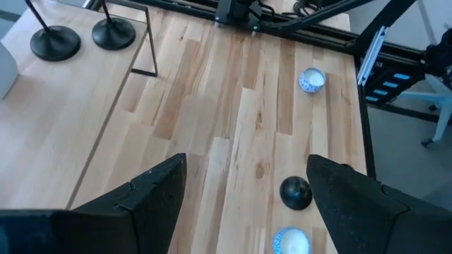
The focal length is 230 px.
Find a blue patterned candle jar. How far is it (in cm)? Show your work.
Location: (291, 243)
Endpoints: (274, 240), (308, 240)
Size in pixels = 308 - 274 = 34 px
Physical size ~ 6.2 cm
Distance from the camera = focal length * physical size / size in pixels = 230 * 6.2 / 34 = 41.9 cm
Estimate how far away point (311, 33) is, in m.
0.681
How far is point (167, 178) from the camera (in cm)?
8.1
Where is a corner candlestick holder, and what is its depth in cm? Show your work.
Location: (114, 30)
Endpoints: (96, 44), (119, 18)
Size in pixels = sqrt((119 - 96)**2 + (44 - 18)**2) = 35 px
Physical size ~ 5.9 cm
Distance from the camera = focal length * physical size / size in pixels = 230 * 5.9 / 35 = 38.8 cm
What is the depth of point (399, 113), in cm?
184.5
